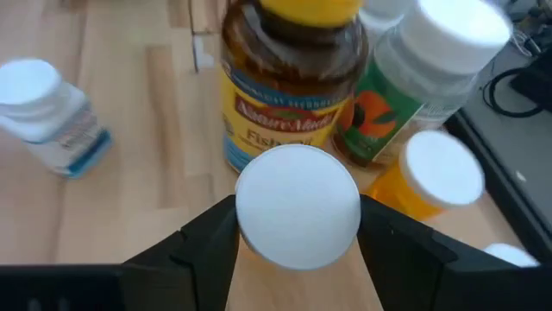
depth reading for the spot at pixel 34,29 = 308 millimetres
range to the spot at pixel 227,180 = 200 millimetres
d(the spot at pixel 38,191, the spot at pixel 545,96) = 2194 millimetres
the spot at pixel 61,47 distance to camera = 299 millimetres
